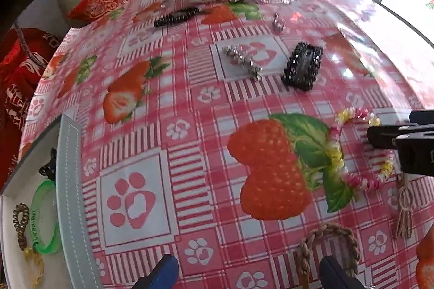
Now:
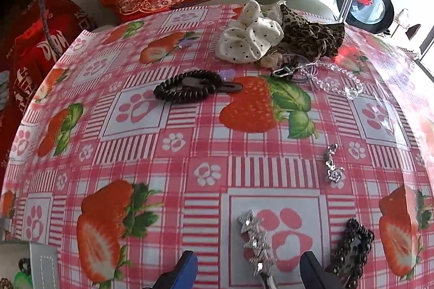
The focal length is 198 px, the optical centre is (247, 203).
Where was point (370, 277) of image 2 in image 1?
[333, 69]
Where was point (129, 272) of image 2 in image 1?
[150, 97]
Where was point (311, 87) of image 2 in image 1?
[258, 2]
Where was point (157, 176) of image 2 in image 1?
[167, 51]
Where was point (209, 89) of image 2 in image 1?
[191, 13]
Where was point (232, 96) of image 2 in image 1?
[207, 15]
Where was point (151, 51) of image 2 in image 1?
[140, 16]
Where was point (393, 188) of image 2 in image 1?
[332, 33]
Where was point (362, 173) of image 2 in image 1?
[302, 27]
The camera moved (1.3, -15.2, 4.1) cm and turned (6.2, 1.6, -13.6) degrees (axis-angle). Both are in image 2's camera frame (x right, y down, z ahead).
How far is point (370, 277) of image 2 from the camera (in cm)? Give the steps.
Same point in image 1: (333, 69)
Lens distortion: too large to triangulate
Estimated depth ≈ 12.5 cm
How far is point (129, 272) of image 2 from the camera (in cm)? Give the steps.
Same point in image 1: (150, 97)
Lens distortion: too large to triangulate
Estimated depth ≈ 11.8 cm
